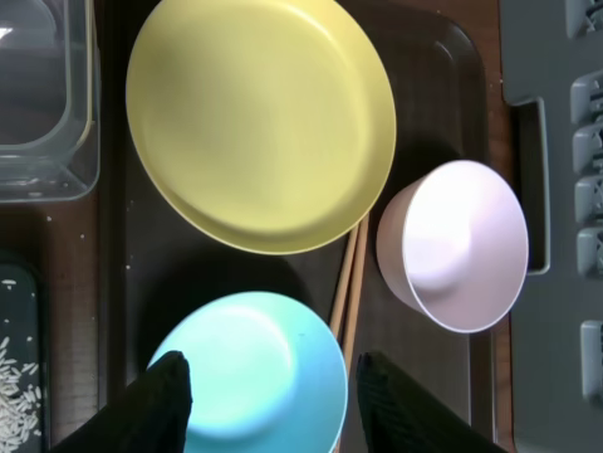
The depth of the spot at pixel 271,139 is 280 millimeters.
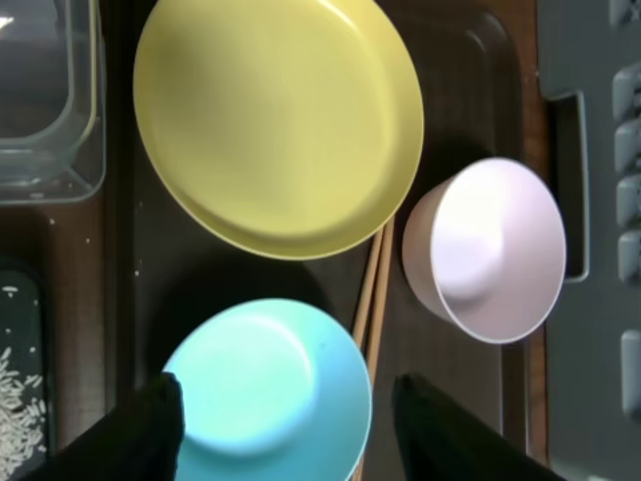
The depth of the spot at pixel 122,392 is 228 millimeters.
